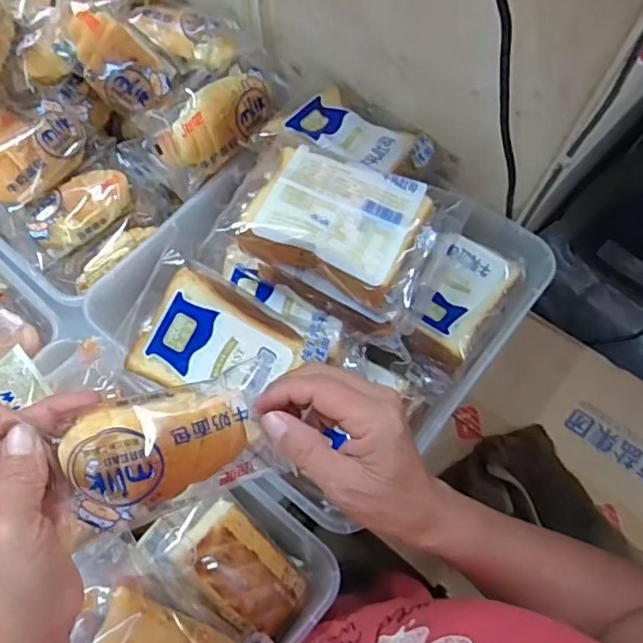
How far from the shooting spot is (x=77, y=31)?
446 millimetres

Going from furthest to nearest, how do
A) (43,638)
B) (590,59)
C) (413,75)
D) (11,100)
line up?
(11,100), (413,75), (590,59), (43,638)

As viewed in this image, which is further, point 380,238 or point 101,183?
point 101,183

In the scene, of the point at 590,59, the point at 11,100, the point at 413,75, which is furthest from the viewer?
the point at 11,100

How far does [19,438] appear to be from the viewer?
0.798 feet

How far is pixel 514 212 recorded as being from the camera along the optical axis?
46.4cm

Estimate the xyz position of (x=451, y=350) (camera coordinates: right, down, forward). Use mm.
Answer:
(97, 24, 435)

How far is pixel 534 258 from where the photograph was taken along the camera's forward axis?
463mm

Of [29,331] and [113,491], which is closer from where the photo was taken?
[113,491]

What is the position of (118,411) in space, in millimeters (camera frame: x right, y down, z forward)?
(-96, 43, 261)

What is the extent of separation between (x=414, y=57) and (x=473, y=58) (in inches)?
2.30

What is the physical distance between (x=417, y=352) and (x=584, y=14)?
0.23 metres

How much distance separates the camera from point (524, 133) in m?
0.41

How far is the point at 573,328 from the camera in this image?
57.2 centimetres

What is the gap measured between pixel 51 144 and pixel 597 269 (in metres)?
0.50

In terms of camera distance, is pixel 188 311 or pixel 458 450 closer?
pixel 188 311

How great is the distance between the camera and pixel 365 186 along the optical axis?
394 mm

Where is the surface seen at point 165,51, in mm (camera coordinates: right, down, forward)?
(-129, -219, 483)

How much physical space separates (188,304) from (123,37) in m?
0.23

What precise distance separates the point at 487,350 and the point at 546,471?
0.372ft

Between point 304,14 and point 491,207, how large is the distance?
21.3 centimetres

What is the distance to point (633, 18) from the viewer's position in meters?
0.31

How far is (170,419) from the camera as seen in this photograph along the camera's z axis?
0.26m
